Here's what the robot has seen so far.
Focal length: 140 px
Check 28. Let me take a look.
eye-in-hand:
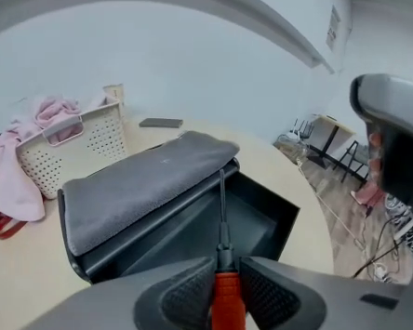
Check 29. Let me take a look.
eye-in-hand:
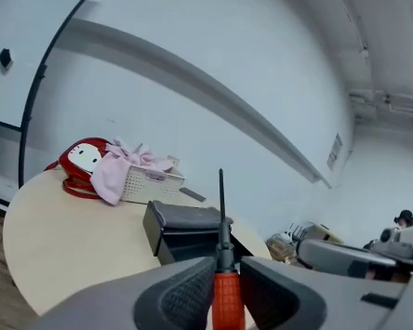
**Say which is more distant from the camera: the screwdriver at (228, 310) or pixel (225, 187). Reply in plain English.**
Pixel (225, 187) is the more distant one.

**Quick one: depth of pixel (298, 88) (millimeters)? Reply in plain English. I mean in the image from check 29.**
1128 mm or so.

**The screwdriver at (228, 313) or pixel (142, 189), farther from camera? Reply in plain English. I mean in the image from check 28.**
My answer is pixel (142, 189).

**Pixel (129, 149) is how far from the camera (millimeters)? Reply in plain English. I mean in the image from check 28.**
384 mm.

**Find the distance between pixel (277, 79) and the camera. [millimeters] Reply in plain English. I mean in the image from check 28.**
Estimated at 1153 mm.

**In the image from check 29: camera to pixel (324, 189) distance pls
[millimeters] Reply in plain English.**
Estimated at 1972 mm.

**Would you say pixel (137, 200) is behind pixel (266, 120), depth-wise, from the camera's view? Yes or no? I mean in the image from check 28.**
no

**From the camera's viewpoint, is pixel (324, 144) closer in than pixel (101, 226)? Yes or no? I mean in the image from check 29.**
no

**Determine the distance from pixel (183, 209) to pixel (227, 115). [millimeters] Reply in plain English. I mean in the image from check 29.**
875 mm or so.

